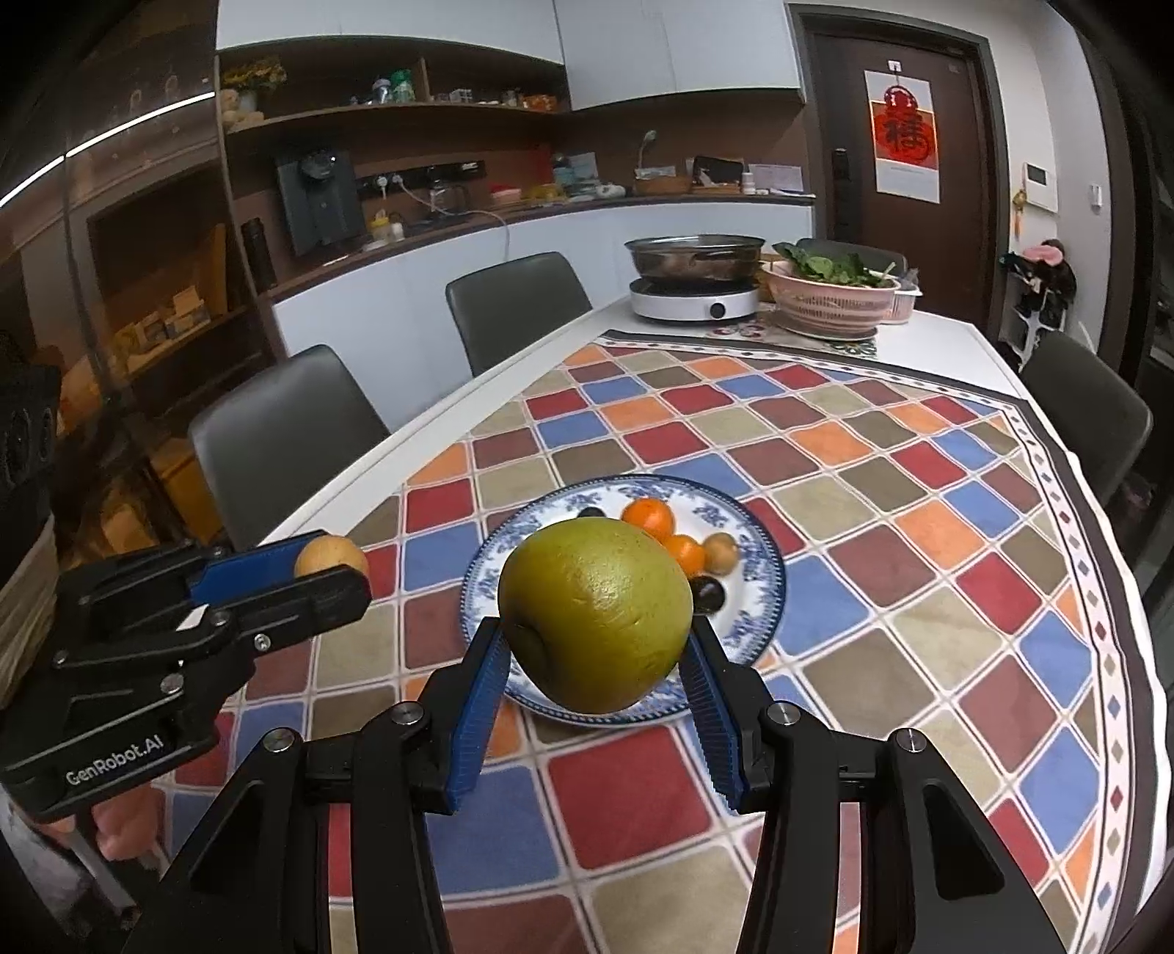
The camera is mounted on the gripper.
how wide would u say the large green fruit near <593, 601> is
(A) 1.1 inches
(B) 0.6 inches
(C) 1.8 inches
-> C
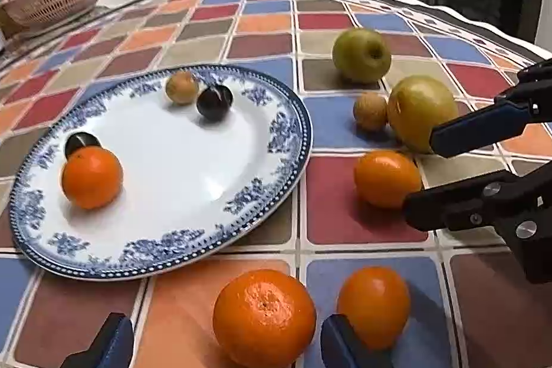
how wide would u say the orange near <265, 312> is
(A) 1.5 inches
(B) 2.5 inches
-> A
